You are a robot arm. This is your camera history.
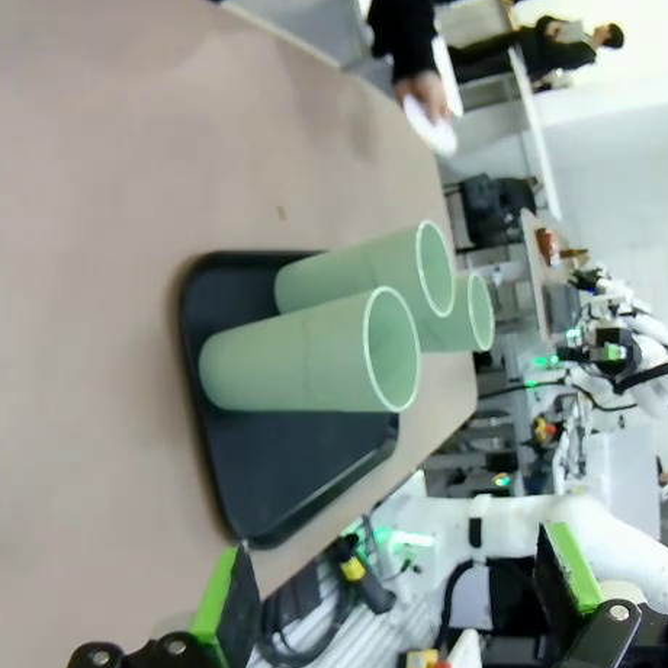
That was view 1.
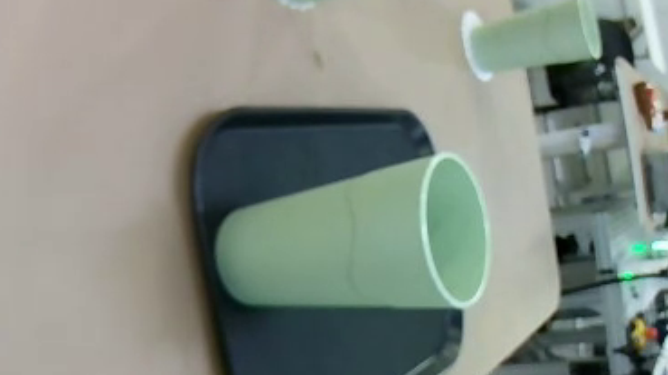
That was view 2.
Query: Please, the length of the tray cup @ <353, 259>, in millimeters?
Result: It measures roughly 172 millimetres.
